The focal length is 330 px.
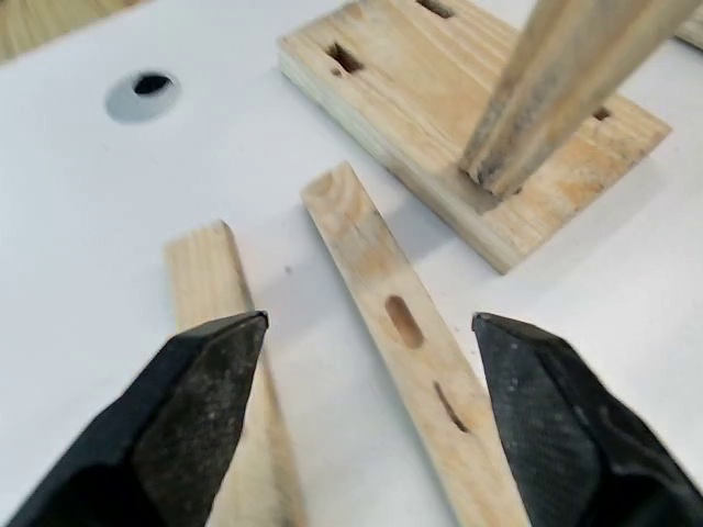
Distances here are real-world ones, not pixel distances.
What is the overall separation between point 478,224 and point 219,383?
17.0 cm

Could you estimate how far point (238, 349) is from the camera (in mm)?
82

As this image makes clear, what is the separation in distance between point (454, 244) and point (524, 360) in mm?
155

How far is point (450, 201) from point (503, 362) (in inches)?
5.69

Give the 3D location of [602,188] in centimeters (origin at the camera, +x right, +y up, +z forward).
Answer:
(14.2, 5.9, 19.7)

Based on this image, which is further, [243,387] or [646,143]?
[646,143]

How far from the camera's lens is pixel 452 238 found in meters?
0.218

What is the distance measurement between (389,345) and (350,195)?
0.100 meters

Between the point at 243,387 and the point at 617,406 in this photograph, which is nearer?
the point at 617,406

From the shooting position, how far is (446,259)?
0.213 metres

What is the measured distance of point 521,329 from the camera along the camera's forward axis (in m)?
0.077

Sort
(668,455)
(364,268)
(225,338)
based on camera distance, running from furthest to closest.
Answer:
(364,268) > (225,338) > (668,455)

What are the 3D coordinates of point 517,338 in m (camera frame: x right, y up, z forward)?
(0.034, -0.011, 0.073)

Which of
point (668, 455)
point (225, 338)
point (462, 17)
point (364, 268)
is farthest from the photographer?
point (462, 17)

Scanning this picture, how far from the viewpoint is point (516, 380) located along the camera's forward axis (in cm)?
7.3

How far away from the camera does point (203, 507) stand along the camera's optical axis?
0.068 metres

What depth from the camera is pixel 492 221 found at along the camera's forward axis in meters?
0.192

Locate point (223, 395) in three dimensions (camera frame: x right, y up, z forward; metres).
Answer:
(-0.031, -0.024, 0.075)

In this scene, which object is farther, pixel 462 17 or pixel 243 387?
pixel 462 17

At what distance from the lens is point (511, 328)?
0.079m

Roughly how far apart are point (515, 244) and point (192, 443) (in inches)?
7.01

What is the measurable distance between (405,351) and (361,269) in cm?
5.4

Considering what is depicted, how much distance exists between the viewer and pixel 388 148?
22.6 cm
